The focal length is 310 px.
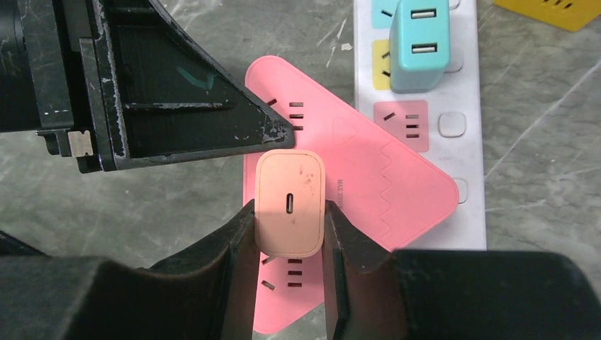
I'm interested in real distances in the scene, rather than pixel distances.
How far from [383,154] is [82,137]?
131mm

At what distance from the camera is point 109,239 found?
261 millimetres

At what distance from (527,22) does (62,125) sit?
283 mm

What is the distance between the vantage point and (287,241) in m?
0.129

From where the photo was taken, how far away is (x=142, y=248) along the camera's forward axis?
0.838 feet

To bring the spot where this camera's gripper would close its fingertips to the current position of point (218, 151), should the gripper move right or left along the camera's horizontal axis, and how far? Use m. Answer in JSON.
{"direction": "left", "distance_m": 0.035}

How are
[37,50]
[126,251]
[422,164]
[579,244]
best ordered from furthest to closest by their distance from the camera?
[126,251], [579,244], [422,164], [37,50]

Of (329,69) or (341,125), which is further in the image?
(329,69)

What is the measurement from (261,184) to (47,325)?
10.0cm

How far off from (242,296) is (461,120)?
0.165 metres

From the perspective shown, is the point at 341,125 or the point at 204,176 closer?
the point at 341,125

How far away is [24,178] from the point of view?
280 millimetres

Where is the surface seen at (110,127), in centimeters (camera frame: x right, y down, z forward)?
(-7.2, -1.5, 11.3)

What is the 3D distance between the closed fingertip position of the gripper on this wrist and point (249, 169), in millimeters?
36

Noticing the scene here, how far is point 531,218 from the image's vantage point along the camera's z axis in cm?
20.8

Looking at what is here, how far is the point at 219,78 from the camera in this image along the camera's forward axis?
145 millimetres

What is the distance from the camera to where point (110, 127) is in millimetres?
113

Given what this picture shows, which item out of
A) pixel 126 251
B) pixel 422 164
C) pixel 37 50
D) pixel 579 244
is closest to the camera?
pixel 37 50

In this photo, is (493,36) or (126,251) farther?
(126,251)

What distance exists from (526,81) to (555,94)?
0.020 metres

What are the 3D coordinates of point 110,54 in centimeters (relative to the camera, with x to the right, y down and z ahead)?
(-7.2, -4.2, 11.2)

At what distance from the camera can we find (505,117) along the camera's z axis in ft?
0.706

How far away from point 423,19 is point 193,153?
13.1 cm

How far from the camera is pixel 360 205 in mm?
160

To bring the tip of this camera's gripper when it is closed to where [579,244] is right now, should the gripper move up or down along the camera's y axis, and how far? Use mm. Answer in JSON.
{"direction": "down", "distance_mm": 32}

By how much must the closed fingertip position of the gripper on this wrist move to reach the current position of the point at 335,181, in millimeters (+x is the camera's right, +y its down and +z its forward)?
(21, -12, 12)

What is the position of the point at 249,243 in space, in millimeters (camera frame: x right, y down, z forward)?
(-21, 28, 114)
